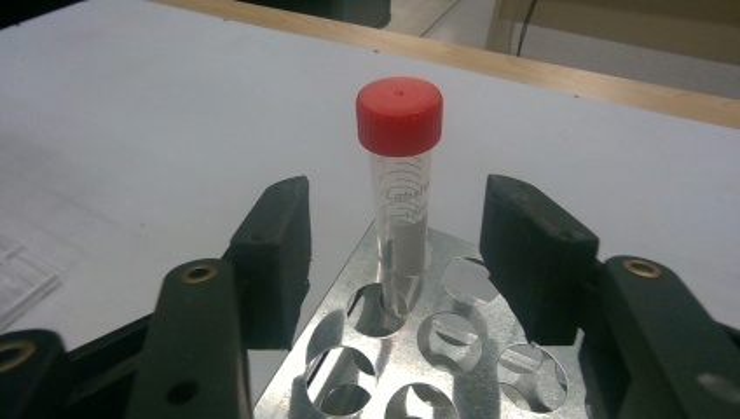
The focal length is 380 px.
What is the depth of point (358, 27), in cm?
48.9
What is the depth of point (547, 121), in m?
0.320
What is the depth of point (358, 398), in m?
0.099
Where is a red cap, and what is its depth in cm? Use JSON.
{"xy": [398, 100], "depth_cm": 9.0}
